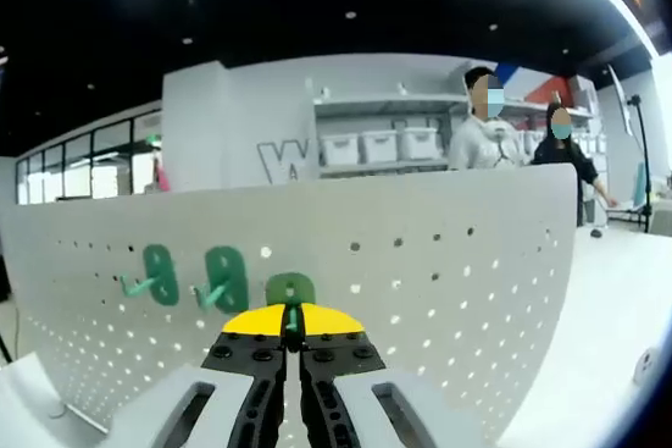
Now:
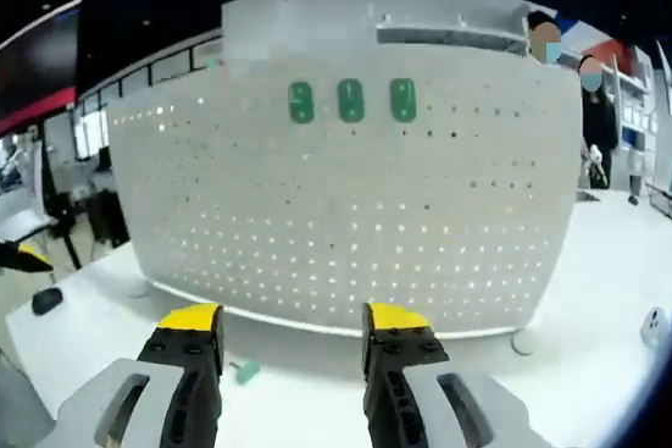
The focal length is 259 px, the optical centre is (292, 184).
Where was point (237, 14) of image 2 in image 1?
[177, 86]
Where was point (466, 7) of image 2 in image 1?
[406, 74]
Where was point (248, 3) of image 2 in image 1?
[189, 75]
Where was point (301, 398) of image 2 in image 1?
out of view
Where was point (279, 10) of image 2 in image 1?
[220, 83]
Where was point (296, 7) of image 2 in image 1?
[238, 80]
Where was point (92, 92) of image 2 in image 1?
[35, 151]
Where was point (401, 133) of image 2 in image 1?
hidden
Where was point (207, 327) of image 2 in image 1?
on the gripper
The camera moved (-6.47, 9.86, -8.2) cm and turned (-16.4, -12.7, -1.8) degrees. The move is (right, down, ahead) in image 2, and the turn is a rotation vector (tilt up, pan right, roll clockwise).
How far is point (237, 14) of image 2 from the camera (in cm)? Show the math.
Match in image 1: (177, 86)
Lens distortion: too large to triangulate
Depth by eye ~ 253.0 cm
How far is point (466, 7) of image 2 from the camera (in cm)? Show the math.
Match in image 1: (406, 74)
Lens distortion: too large to triangulate
Depth by eye ~ 181.9 cm
